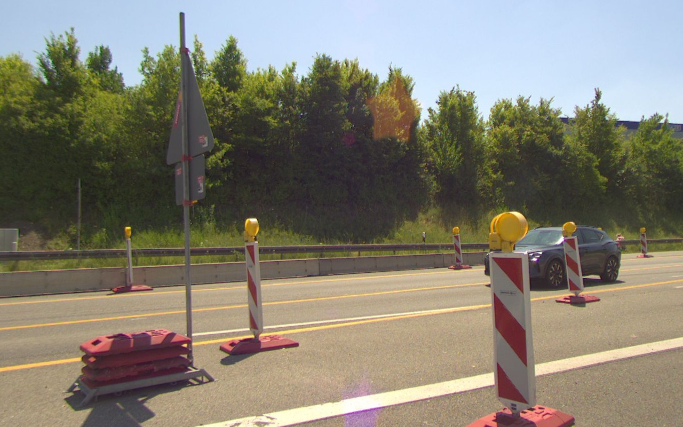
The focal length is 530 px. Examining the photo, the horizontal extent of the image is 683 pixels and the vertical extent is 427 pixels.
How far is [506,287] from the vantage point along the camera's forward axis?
12572 millimetres

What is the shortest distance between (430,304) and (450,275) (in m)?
6.49

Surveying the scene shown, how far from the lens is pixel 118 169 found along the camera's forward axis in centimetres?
2597

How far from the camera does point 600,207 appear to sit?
142 feet

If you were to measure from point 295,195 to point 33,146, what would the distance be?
13.5m

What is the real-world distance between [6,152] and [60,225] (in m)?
4.28

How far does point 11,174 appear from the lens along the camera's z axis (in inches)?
944

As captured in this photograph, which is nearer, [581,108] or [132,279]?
[132,279]

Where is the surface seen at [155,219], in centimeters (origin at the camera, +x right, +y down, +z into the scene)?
(-895, 28, 2547)

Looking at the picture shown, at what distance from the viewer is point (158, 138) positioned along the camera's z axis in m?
27.6

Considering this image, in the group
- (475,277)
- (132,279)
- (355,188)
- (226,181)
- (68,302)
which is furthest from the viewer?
(355,188)

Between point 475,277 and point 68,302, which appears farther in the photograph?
point 475,277

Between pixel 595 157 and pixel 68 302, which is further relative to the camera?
pixel 595 157

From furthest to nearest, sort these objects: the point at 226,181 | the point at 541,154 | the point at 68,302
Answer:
the point at 541,154 > the point at 226,181 > the point at 68,302

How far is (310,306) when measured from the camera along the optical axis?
9.68m

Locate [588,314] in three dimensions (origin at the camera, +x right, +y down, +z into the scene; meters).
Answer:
(4.00, 1.58, 8.59)

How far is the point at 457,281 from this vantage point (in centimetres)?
1436

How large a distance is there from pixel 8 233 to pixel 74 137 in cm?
567

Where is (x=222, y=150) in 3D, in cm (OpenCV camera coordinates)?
(-610, -310, 2706)

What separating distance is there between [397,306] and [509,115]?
37.9 meters

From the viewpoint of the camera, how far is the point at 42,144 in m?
24.6

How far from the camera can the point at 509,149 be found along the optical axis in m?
40.8

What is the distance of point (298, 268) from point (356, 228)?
13.2 metres
